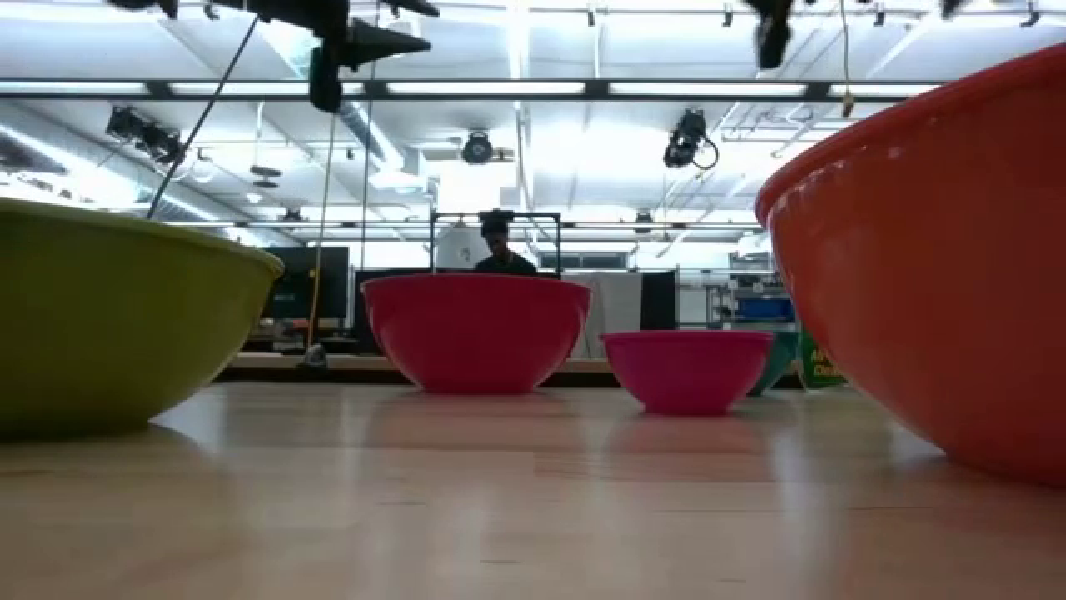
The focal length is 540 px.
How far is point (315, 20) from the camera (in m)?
0.456
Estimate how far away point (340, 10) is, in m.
0.465
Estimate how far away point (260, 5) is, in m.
0.437
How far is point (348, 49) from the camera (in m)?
0.487
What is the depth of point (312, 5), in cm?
44.7
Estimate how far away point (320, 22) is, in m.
0.458
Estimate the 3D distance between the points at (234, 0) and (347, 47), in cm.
9.0
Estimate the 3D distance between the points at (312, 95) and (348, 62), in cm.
4.7
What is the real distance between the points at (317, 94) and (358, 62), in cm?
5.0
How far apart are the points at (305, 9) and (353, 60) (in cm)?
5.4
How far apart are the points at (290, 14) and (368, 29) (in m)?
0.076
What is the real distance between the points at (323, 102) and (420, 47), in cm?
10.5
